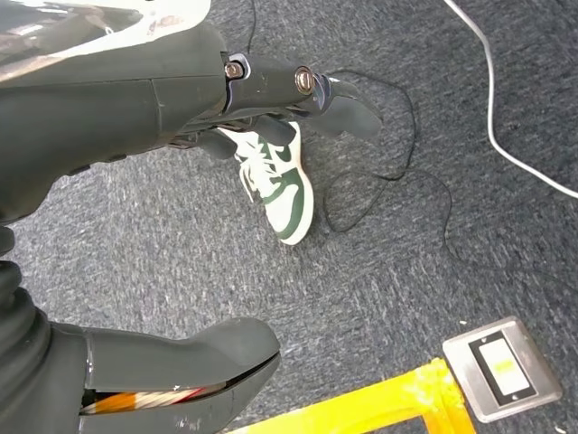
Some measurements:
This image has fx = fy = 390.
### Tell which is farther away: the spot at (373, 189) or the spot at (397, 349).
the spot at (373, 189)

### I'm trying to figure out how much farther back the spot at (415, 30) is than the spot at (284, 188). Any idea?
7.4 inches

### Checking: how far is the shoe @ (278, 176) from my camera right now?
26.3 inches

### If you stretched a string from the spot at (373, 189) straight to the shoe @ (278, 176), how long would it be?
7.3 inches

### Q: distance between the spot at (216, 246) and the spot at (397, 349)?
15.3 inches

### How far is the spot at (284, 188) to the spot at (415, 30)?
19.4 inches

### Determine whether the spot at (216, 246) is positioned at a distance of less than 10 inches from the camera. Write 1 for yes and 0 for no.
0

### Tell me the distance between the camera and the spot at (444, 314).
24.5 inches

